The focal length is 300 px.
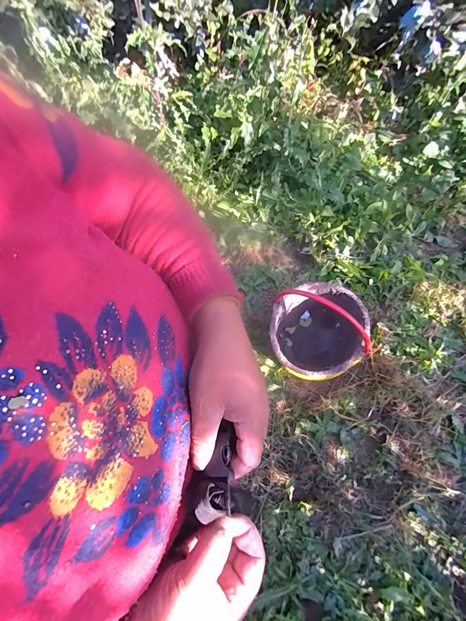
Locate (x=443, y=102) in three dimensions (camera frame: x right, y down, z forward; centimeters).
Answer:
(117.5, -116.3, 169.5)

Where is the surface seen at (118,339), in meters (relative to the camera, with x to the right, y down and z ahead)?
(-0.077, 0.020, 0.204)

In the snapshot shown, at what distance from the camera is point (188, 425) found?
10.17 inches

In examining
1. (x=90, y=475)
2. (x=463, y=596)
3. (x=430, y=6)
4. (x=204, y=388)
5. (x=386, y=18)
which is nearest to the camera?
(x=90, y=475)

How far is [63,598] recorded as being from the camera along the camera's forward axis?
160 mm

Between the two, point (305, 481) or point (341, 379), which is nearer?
point (305, 481)

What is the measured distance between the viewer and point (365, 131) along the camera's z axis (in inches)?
71.65

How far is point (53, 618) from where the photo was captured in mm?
158

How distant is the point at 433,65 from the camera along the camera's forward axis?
174.2 cm

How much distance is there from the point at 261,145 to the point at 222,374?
153.9 cm

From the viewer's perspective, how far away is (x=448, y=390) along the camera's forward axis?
1227 mm

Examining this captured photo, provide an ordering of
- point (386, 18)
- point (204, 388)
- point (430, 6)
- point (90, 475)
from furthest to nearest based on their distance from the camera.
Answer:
point (386, 18), point (430, 6), point (204, 388), point (90, 475)

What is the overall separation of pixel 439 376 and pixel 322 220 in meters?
0.883

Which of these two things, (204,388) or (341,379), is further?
(341,379)

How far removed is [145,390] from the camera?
216mm

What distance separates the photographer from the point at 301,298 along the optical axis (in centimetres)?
136.3

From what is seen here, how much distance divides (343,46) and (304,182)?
36.48 inches

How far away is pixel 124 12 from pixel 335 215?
79.26 inches

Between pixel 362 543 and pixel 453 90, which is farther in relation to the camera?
pixel 453 90

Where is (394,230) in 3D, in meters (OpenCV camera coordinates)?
(0.832, -0.411, 1.564)

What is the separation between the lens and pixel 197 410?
25.6cm

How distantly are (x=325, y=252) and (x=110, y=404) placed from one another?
4.821 feet

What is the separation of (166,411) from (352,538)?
118.5cm
